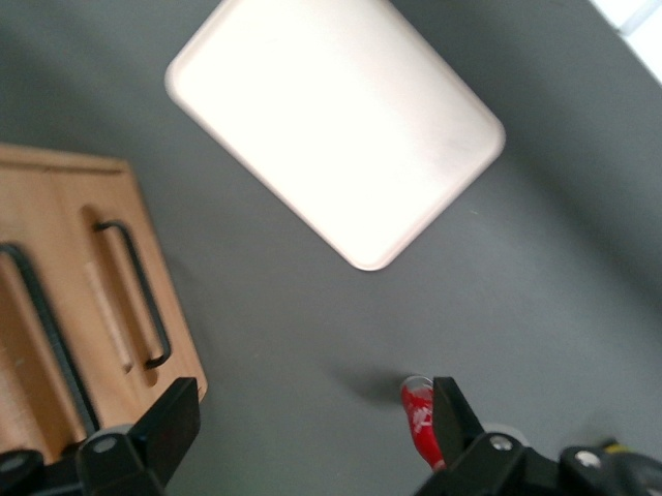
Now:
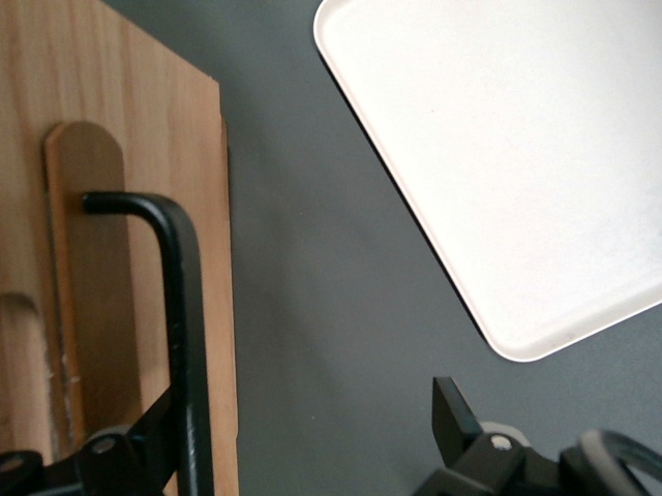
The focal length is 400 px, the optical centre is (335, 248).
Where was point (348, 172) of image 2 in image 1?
[224, 178]
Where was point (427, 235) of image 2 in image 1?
[289, 205]
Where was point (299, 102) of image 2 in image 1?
[175, 141]
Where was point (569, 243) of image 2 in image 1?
[381, 183]
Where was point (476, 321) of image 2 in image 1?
[341, 253]
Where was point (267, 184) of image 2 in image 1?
[171, 203]
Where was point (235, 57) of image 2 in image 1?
[120, 121]
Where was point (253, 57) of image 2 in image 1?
[133, 118]
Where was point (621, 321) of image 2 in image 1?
[429, 224]
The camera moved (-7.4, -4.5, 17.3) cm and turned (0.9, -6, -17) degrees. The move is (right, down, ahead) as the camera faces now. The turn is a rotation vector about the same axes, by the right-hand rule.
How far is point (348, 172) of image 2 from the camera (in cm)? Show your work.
Same point in image 1: (224, 178)
Lens distortion: small
Without the rotation = (224, 178) rotated by (-0.9, 6, 17) degrees = (291, 163)
Shift in x = 291 - 348 = -57 px
Pixels from centre = 291 - 335 = -44 px
Depth = (focal length · move right - pixels from centre · move ahead) / shift = (400 · (-7.4) - (-44) · 17.3) / (-57) = (-2960 - (-761.2)) / (-57) = -2198.8 / (-57) = 38.6 cm
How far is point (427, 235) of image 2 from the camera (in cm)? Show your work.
Same point in image 1: (289, 205)
Lens distortion: small
Without the rotation = (289, 205) rotated by (-0.9, 6, 17) degrees = (344, 206)
Shift in x = 344 - 427 = -83 px
Pixels from centre = 344 - 335 = 9 px
Depth = (focal length · move right - pixels from centre · move ahead) / shift = (400 · (-7.4) - 9 · 17.3) / (-83) = (-2960 - 155.7) / (-83) = -3115.7 / (-83) = 37.5 cm
